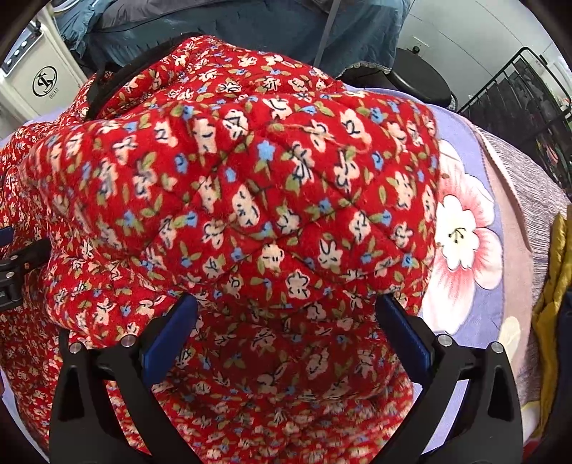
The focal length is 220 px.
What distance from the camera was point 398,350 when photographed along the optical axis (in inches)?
3.20

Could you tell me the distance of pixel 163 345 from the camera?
7.1 cm

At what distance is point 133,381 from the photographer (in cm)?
4.3

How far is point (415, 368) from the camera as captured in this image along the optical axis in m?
0.065

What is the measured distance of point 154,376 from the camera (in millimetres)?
58

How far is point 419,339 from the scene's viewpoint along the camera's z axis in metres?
0.069

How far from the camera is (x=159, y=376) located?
0.203 feet

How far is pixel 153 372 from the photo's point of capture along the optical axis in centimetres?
5.8
